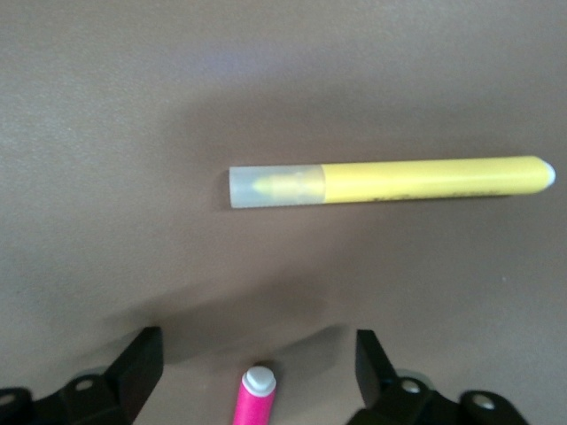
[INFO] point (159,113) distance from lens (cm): 12.4
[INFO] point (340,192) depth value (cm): 13.0
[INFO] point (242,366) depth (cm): 15.5
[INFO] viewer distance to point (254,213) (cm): 13.8
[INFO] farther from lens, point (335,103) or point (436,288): point (436,288)
